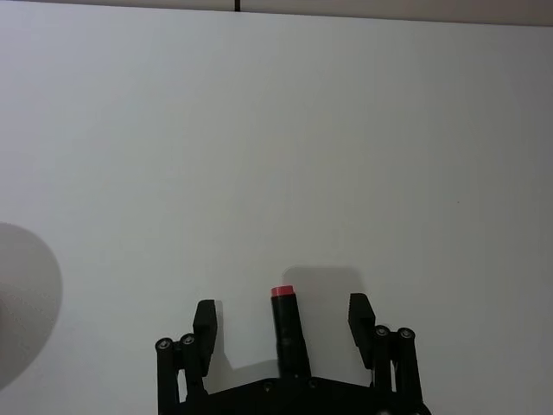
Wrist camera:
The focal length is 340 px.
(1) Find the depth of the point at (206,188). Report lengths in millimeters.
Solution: 229 millimeters
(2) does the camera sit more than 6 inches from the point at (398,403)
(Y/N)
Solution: N
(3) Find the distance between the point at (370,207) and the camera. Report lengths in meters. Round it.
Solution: 0.24 meters
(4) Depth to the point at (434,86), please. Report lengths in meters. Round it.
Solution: 0.29 meters
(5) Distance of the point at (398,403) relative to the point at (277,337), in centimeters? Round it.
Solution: 8 centimeters
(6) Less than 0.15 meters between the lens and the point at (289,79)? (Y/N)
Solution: N
